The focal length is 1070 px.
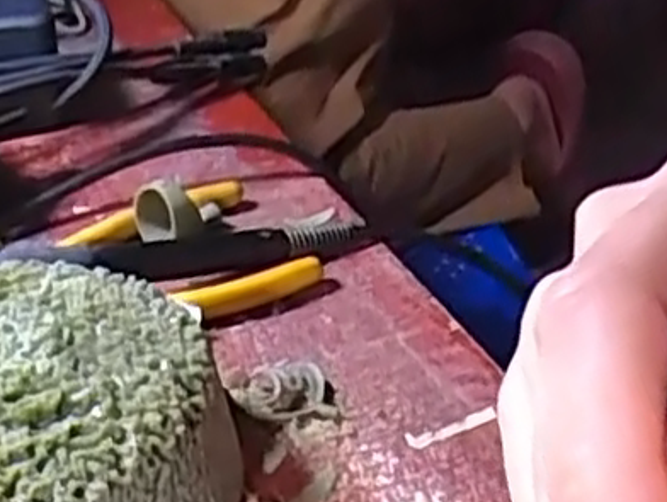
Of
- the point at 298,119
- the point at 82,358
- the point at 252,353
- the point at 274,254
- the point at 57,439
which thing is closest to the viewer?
the point at 57,439

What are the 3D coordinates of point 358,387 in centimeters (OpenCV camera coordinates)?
(0.7, 4.1, 32.0)

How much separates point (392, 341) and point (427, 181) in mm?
609

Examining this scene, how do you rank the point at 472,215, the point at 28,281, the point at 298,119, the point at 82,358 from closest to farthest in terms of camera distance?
the point at 82,358 → the point at 28,281 → the point at 298,119 → the point at 472,215

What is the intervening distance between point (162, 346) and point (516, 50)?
0.902 m

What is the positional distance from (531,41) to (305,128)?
1.157 feet

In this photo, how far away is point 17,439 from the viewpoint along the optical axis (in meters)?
0.235

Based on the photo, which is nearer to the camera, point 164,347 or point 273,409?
point 164,347

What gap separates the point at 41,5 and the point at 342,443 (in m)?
0.250

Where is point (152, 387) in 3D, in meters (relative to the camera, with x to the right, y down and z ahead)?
(-0.043, 0.032, 0.251)

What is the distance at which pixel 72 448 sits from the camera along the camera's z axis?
23.3 centimetres

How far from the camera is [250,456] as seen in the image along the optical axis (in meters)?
0.292

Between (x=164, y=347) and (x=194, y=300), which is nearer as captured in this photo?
(x=164, y=347)

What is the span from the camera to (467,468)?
290 mm

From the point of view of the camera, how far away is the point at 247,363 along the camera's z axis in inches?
12.86

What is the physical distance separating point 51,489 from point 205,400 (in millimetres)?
45

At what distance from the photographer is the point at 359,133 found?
0.877 m

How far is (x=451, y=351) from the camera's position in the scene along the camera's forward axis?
1.096 feet

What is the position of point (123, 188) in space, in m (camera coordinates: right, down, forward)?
(-0.082, -0.024, 0.418)

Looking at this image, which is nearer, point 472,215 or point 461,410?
point 461,410

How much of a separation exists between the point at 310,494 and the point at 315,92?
0.607 metres

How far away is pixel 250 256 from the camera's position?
365 millimetres

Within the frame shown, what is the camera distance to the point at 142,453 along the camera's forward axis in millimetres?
236
